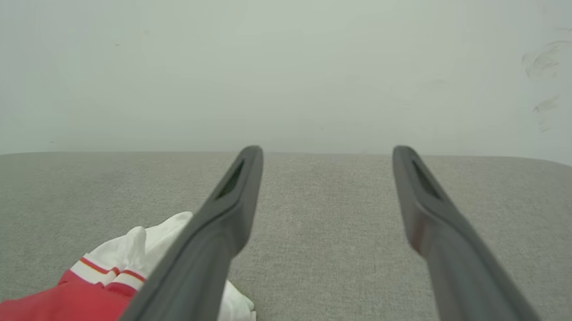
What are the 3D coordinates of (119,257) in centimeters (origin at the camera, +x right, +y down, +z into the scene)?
(-13.9, 8.1, 29.6)

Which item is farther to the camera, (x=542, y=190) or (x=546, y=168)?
(x=546, y=168)

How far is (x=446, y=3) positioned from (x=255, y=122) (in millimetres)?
433

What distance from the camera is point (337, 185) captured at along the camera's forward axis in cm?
42.4

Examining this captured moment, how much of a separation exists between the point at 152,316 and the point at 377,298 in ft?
0.823

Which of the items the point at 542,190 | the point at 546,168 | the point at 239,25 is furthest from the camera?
the point at 239,25

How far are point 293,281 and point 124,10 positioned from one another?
0.625 metres

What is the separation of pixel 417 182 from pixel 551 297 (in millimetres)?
277

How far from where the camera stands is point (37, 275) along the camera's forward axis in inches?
13.60

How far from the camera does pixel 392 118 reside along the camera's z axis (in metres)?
0.641

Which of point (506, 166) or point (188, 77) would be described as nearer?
point (506, 166)

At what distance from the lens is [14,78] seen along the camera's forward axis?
2.574ft

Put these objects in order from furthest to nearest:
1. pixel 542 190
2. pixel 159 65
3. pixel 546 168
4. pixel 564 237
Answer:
1. pixel 159 65
2. pixel 546 168
3. pixel 542 190
4. pixel 564 237

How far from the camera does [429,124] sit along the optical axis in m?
0.630

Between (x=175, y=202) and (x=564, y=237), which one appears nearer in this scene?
(x=564, y=237)

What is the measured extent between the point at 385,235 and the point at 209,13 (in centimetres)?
51.9

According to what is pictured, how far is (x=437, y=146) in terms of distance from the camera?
64.9cm

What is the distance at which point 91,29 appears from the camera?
2.245 feet

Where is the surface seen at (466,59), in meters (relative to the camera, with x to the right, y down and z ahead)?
(0.332, -0.187, 0.557)

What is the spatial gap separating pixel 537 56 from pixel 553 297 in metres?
0.469

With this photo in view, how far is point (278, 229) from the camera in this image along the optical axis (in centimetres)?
35.9

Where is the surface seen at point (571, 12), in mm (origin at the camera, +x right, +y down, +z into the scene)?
(492, -255, 484)

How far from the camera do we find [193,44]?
2.144 ft
